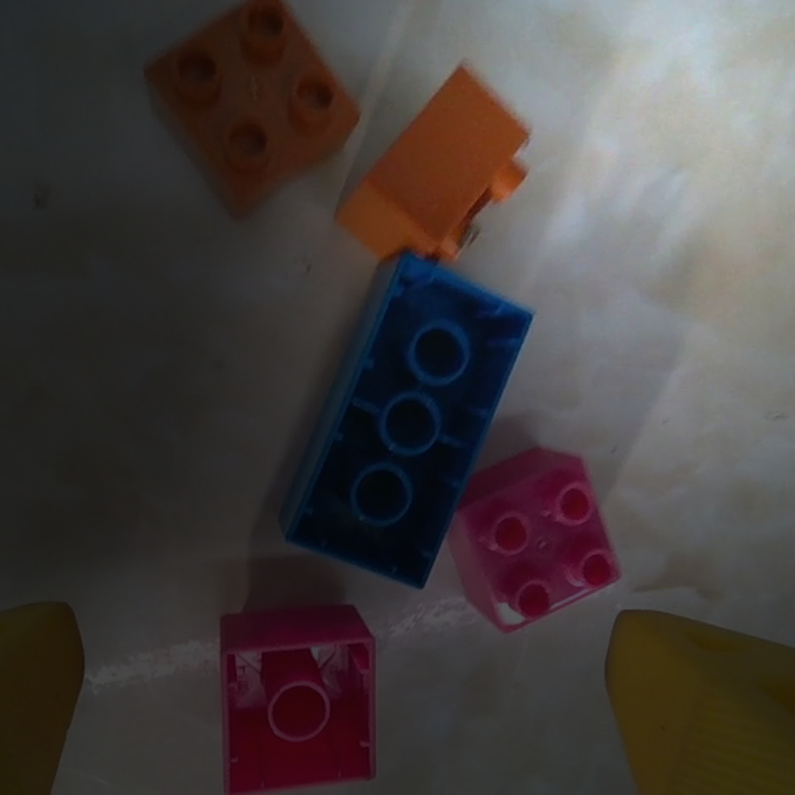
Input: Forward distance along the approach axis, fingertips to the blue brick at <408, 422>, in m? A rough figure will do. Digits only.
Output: 0.06
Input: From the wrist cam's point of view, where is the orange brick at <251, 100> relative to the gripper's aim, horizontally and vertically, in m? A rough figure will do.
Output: left by 0.02, up by 0.07
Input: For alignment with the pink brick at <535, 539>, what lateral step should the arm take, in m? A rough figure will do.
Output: right by 0.04
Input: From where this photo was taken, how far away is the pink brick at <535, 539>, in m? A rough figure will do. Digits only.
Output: 0.15
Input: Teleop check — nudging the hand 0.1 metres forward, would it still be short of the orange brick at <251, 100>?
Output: no
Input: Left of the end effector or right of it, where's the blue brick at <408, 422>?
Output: right
